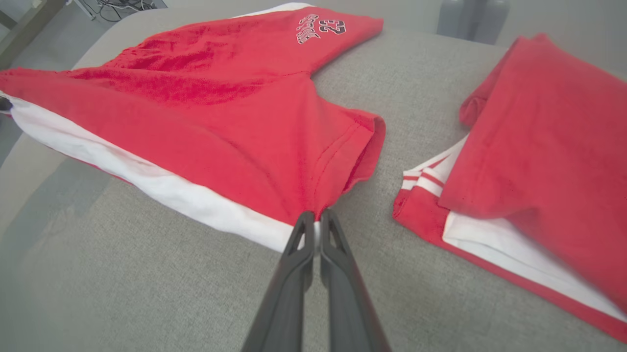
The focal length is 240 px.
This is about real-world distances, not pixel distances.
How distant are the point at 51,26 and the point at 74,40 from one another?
1.363 feet

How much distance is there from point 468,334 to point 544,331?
41 mm

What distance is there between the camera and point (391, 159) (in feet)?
0.71

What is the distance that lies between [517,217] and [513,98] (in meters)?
0.07

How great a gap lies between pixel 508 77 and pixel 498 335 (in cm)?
15.5

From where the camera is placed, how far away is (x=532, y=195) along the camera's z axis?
132 mm

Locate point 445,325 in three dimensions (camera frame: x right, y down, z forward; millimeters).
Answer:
(84, 84, 151)

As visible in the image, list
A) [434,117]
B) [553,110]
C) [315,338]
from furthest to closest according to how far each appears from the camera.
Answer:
[434,117] → [315,338] → [553,110]

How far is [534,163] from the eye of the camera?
134 millimetres

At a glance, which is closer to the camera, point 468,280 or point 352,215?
point 468,280

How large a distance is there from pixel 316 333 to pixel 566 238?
0.523 feet

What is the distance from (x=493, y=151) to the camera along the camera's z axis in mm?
136

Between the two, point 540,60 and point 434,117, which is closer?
point 540,60

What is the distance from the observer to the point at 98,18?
1223 millimetres

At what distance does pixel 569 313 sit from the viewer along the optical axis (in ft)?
0.44

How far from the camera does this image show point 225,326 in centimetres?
19.8

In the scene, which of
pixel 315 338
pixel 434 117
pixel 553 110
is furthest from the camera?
pixel 434 117

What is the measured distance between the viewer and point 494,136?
0.14 meters

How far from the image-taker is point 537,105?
13.5 cm

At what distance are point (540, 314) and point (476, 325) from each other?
0.120 feet

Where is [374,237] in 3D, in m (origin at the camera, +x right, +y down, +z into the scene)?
(0.048, 0.033, 0.189)

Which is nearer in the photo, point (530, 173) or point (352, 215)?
point (530, 173)

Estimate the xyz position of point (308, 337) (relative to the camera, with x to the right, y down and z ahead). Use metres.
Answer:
(-0.004, 0.102, 0.171)
